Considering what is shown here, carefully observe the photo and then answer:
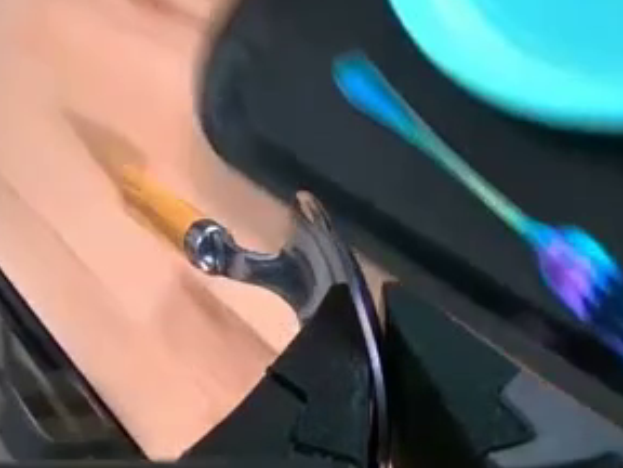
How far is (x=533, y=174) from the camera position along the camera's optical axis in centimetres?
29.9

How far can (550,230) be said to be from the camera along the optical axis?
290 millimetres

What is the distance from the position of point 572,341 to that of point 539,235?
45mm

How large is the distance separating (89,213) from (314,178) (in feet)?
0.602

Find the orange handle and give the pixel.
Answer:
(154, 202)

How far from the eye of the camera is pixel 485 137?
0.315 m

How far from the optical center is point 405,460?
8.7cm

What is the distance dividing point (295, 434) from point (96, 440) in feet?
1.167

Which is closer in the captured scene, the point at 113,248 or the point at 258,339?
the point at 258,339

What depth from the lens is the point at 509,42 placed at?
0.978 feet

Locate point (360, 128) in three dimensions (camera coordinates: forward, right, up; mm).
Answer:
(356, 25, 54)

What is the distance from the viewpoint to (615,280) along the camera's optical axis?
0.272 m

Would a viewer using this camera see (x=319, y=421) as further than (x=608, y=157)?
No

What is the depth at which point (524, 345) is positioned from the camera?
284 millimetres

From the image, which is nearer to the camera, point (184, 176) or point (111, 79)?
point (184, 176)

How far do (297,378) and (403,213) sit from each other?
0.263 m

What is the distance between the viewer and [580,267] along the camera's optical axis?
11.00 inches

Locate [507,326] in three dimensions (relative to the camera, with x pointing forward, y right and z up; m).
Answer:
(0.291, 0.080, -0.037)
